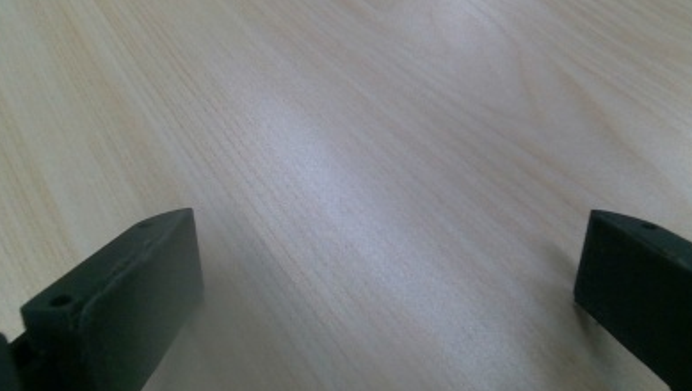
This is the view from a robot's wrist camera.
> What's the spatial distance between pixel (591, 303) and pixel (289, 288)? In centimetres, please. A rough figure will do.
7 centimetres
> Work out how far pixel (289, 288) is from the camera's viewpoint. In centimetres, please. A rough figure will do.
11 centimetres
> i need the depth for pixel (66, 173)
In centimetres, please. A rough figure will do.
13 centimetres
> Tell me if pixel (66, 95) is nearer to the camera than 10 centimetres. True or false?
false
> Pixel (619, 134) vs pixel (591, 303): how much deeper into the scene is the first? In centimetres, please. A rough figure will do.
4 centimetres
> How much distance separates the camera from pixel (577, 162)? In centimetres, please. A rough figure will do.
12 centimetres
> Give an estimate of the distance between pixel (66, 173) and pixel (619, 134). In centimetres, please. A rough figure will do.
18 centimetres
